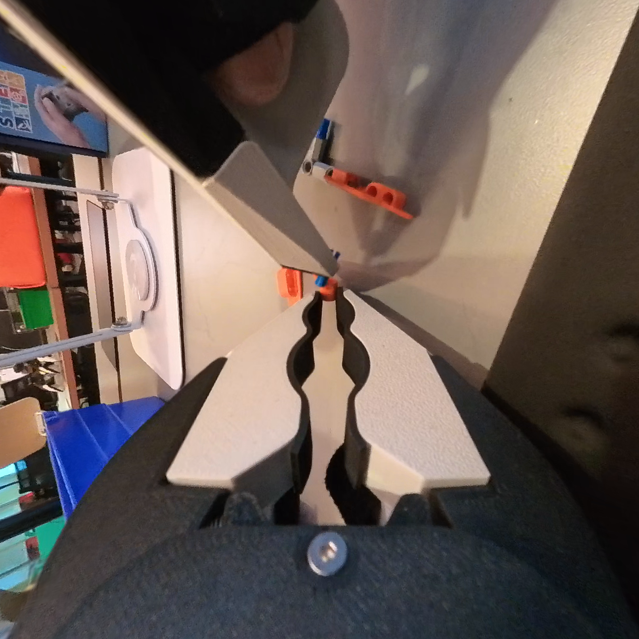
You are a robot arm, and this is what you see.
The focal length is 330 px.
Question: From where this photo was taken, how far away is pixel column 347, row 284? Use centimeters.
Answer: About 15.1 cm

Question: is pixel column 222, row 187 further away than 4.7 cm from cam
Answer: Yes

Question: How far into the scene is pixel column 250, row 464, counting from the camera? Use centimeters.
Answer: About 6.5 cm

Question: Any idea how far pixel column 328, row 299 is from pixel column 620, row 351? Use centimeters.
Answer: About 9.8 cm

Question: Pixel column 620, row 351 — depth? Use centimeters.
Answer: About 6.9 cm

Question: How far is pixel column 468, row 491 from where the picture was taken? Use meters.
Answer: About 0.060 m

